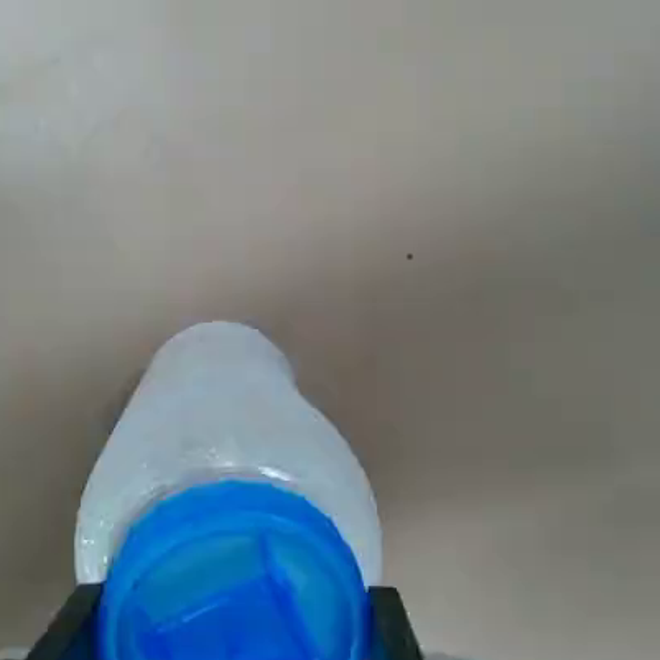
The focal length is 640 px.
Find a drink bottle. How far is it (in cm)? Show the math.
Pixel: (219, 432)
Endpoints: (77, 529), (379, 576)
Size in pixels = √((379 - 77)² + (576 - 529)²) = 306 px
Real size ≈ 8.0 cm
Distance = focal length · real size / size in pixels = 640 · 8.0 / 306 = 16.7 cm
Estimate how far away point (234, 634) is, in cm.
13.3
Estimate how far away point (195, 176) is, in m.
0.363
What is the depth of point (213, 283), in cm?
38.0
